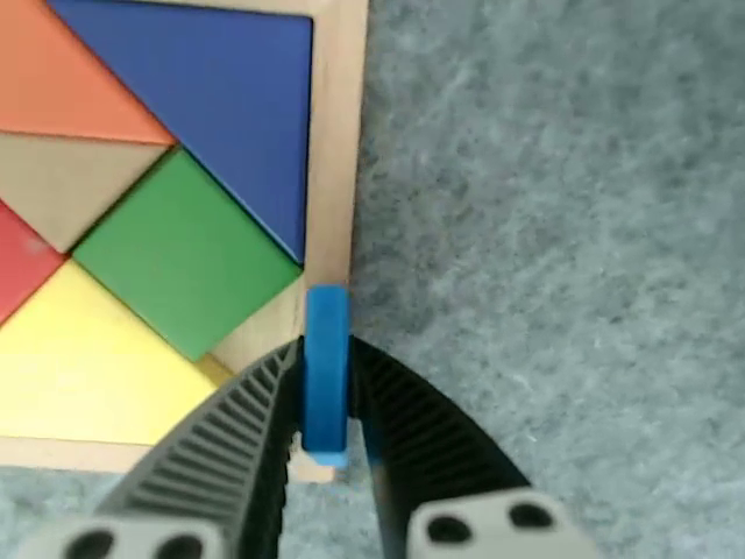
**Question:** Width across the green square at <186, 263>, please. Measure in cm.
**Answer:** 3.5 centimeters

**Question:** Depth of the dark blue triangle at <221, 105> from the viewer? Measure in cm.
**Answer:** 9.9 centimeters

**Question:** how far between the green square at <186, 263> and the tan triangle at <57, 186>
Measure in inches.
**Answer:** 1.1 inches

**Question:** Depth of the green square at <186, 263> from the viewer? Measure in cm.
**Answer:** 11.3 centimeters

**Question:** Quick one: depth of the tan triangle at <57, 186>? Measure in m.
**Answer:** 0.105 meters

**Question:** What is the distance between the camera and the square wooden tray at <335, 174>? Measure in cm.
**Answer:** 10.6 centimeters

